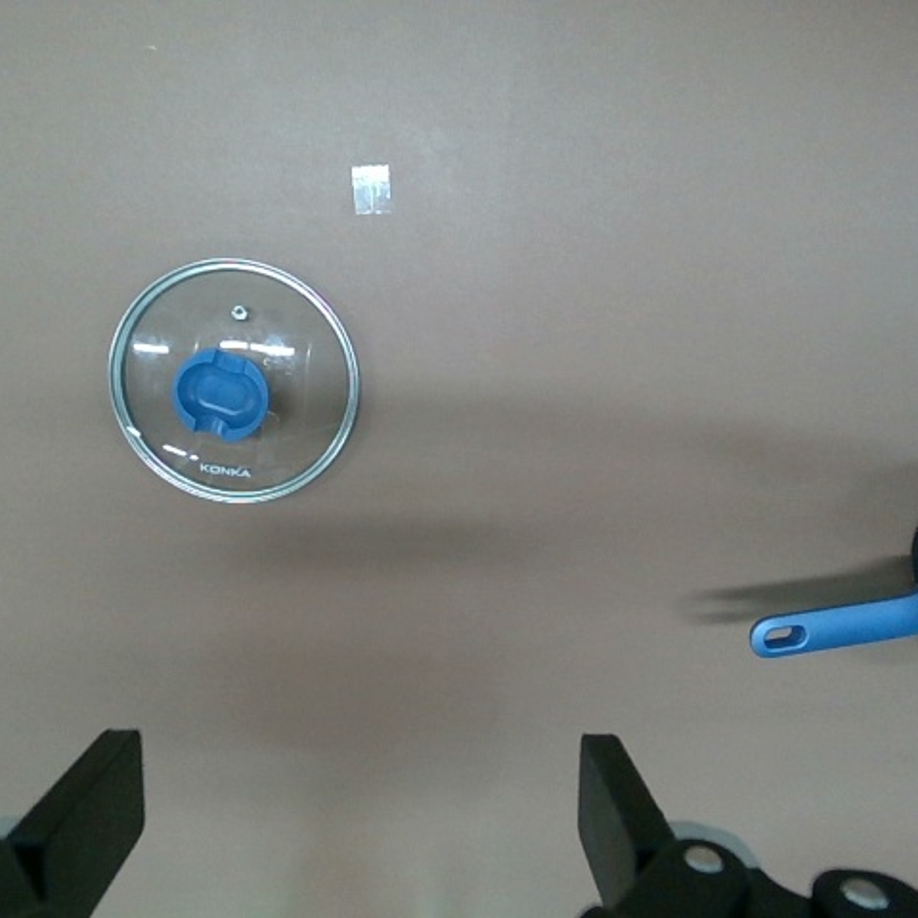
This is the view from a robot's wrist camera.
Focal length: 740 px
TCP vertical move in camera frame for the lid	up
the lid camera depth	46.9 centimetres
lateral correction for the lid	left
